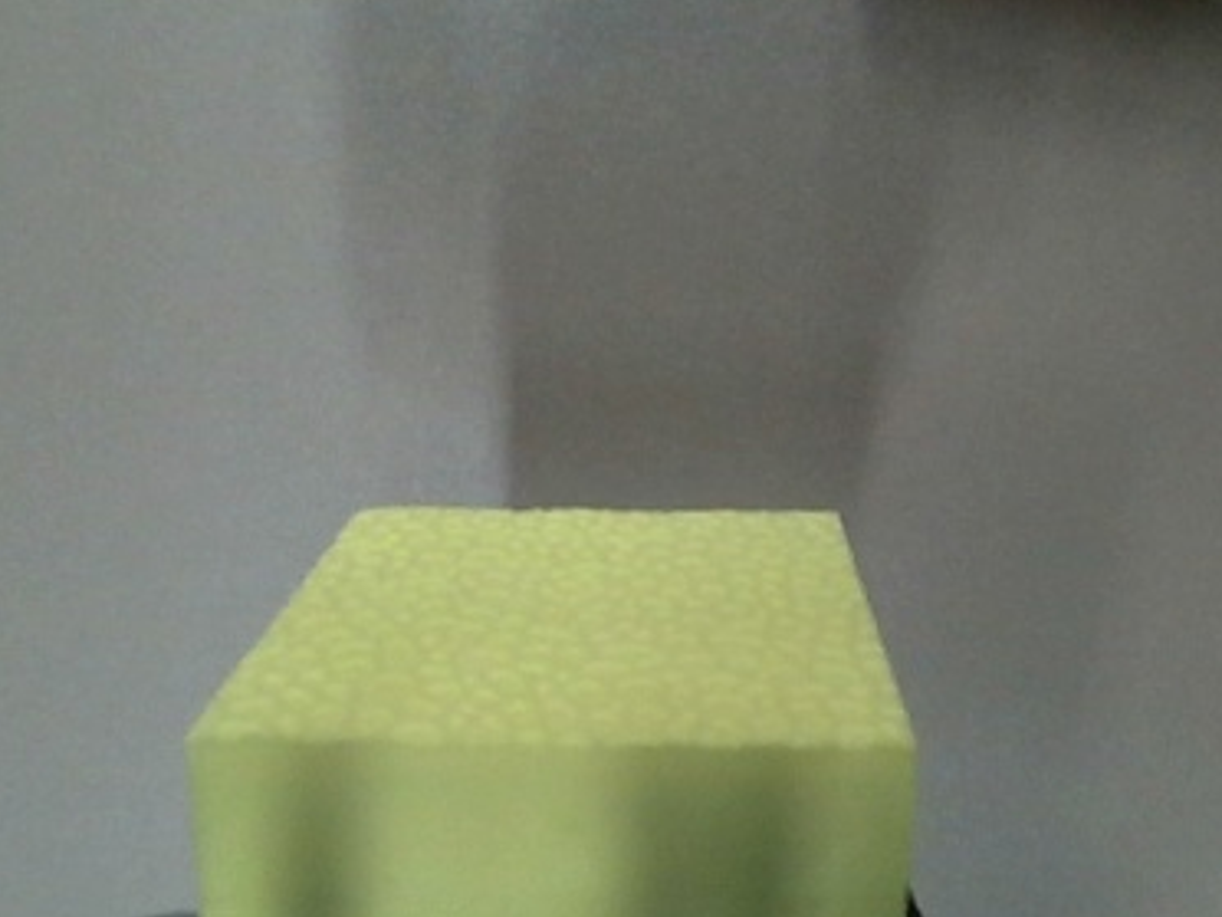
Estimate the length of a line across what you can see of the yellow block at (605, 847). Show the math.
Physical size ≈ 6.0 cm
Endpoints: (198, 847), (908, 847)
Size in pixels = 908 − 198 = 710 px
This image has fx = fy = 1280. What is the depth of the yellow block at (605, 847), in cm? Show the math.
Depth = focal length × physical size ÷ size in pixels = 1280 × 6.0 ÷ 710 = 10.8 cm
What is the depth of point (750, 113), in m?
0.209
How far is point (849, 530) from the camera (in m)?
0.228
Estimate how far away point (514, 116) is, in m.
0.209
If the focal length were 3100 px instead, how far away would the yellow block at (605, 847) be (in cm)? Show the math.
Depth = focal length × physical size ÷ size in pixels = 3100 × 6.0 ÷ 710 = 26.2 cm
